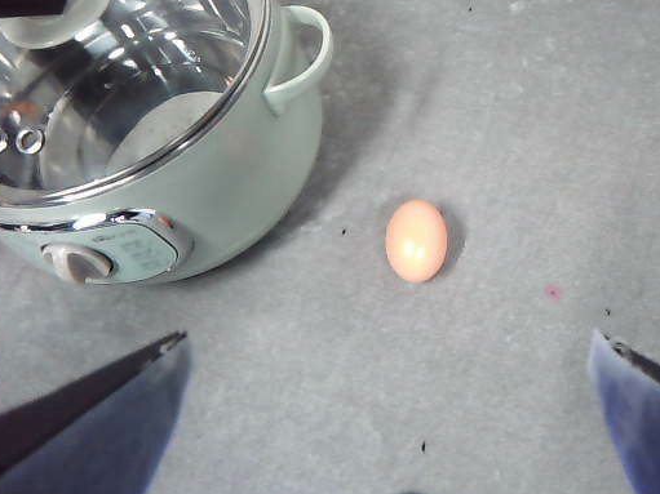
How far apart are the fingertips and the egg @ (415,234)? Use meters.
0.255 meters
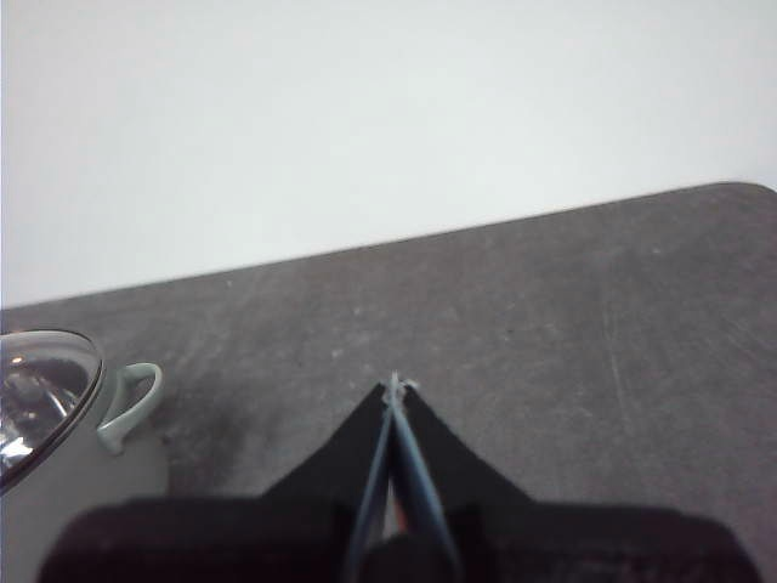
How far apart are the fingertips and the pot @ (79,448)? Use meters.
0.293 meters
